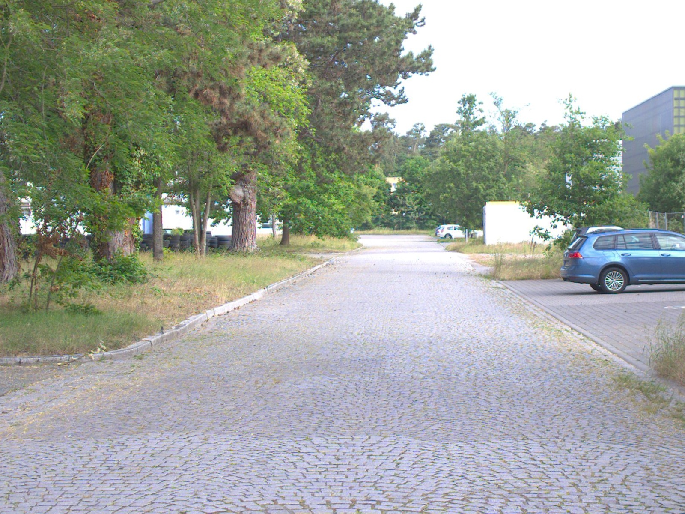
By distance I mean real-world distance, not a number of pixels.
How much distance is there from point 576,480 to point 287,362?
26.4 ft

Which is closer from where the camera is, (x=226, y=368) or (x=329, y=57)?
(x=226, y=368)

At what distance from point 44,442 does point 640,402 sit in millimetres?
5429

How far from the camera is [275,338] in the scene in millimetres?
20639

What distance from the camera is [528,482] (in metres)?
8.95

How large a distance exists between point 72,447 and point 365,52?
4023 cm

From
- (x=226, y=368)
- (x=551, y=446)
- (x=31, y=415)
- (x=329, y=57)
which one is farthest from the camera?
(x=329, y=57)

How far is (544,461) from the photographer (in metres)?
9.73

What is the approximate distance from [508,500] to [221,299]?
20.1m

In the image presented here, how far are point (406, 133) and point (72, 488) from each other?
55019 mm

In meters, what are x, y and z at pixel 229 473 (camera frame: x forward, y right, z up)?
(9.11, -0.70, -1.33)

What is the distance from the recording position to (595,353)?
19.0 m

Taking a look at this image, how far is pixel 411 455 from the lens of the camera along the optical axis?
9816 millimetres

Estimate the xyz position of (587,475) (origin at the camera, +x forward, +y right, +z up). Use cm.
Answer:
(923, 154, -136)

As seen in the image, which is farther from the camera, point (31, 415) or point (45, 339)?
point (45, 339)

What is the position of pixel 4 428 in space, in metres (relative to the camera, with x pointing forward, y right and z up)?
(12.04, -2.77, -1.39)

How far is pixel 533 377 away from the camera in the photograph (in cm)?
1539

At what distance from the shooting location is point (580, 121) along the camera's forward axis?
148 ft

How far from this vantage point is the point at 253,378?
15245 mm

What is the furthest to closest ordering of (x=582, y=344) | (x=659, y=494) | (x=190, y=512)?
(x=582, y=344), (x=659, y=494), (x=190, y=512)

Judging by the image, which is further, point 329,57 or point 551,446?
point 329,57

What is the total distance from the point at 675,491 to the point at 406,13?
48.7m

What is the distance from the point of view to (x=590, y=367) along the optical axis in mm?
16765
